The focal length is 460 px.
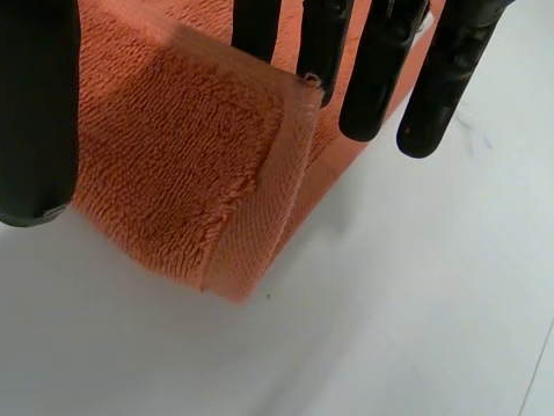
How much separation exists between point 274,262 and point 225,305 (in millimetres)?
29

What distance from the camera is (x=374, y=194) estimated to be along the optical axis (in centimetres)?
22.9

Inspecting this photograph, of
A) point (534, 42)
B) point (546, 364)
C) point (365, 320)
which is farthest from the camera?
point (534, 42)

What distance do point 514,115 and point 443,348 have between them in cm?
19.6

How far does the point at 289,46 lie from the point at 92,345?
6.65 inches

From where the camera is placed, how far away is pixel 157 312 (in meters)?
0.16

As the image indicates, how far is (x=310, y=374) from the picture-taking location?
0.569 ft

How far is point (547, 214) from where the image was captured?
29.4cm

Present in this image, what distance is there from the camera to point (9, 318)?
0.439 feet

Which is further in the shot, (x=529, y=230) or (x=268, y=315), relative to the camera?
(x=529, y=230)

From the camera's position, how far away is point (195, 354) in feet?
0.51

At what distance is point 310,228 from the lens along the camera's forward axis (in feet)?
0.66

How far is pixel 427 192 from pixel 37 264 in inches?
7.51

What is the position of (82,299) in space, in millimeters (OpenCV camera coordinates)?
(-63, 30, 146)

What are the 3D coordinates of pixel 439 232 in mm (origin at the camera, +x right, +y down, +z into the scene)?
(84, 12, 240)

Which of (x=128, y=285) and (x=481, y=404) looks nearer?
(x=128, y=285)

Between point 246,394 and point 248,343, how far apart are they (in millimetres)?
17

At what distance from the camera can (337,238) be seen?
0.679 ft

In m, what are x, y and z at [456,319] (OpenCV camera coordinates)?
(0.084, 0.053, 0.221)

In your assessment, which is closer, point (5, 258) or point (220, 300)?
point (5, 258)

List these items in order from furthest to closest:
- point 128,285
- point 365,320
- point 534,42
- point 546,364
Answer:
point 534,42 > point 546,364 > point 365,320 > point 128,285

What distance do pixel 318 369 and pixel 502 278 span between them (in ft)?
0.42

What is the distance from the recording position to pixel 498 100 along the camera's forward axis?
32.5cm
